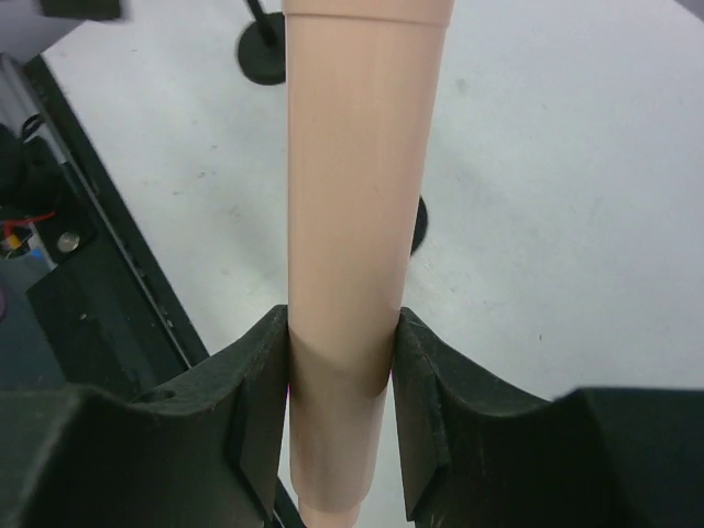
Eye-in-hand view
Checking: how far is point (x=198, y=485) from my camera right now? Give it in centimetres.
About 6.0 cm
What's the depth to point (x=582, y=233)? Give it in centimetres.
About 47.0 cm
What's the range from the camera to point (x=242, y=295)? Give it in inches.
About 20.4 in
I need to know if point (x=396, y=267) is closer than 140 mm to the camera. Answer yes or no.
Yes
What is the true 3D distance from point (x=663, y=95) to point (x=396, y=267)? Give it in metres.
About 0.557 m
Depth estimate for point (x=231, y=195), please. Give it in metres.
About 0.555 m
